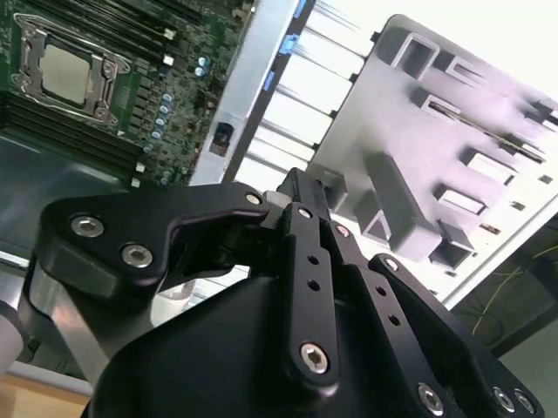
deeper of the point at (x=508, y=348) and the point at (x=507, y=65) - The point at (x=508, y=348).
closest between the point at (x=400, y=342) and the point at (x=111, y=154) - The point at (x=400, y=342).
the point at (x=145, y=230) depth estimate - 8.1 cm.
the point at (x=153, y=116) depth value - 34.1 cm.
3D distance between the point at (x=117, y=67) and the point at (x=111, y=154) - 9.2 cm.
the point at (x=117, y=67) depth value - 31.5 cm.
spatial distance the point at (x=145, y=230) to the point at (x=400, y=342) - 6.4 cm.
